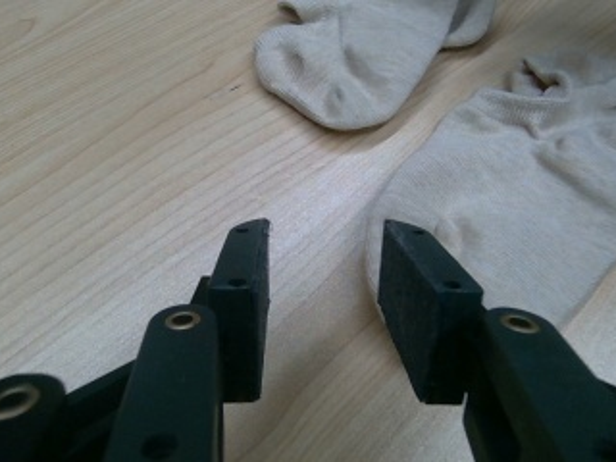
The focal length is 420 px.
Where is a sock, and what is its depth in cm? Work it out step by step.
Position in the image: (536, 179)
Endpoints: (445, 118), (612, 264)
Size in pixels = √((612 − 445)² + (264 − 118)²) = 222 px
Actual size ≈ 8.4 cm
Depth = focal length × actual size / size in pixels = 420 × 8.4 / 222 = 15.9 cm
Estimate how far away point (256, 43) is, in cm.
20.7
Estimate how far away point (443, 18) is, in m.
0.21
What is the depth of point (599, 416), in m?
0.05
